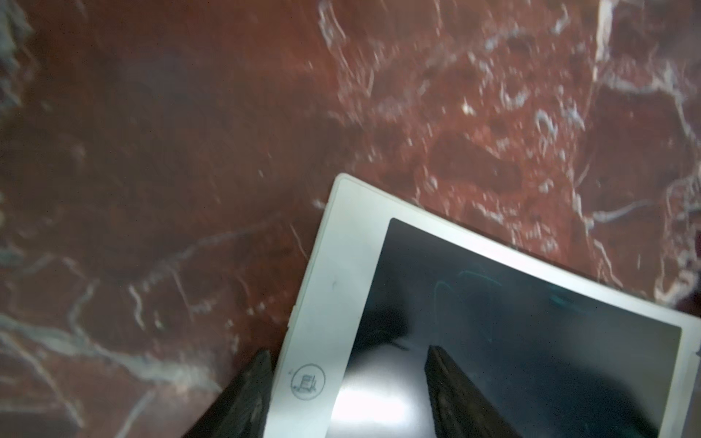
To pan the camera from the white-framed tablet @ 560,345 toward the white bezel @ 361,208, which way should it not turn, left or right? Right
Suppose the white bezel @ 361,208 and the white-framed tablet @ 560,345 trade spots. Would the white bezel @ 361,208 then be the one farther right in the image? Yes
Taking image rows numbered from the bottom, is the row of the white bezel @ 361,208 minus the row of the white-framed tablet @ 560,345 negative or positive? Positive
